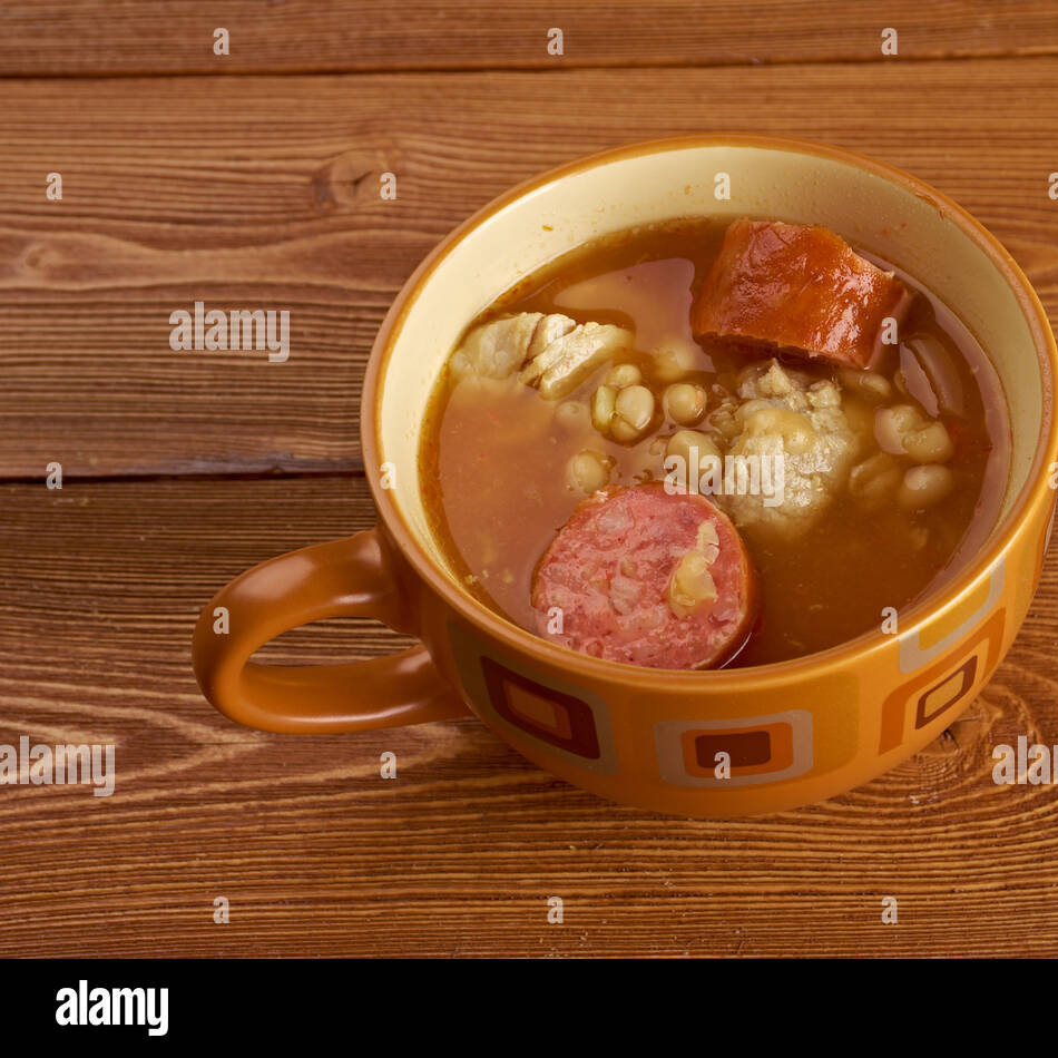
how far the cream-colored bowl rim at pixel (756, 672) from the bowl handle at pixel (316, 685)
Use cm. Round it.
Around 9 cm.

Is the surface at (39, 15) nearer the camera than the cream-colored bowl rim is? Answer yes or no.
no

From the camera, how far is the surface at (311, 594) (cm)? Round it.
Close to 40 cm.

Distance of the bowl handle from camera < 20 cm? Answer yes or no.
no

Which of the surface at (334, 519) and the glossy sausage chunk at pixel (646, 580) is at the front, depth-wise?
The glossy sausage chunk at pixel (646, 580) is closer to the camera.

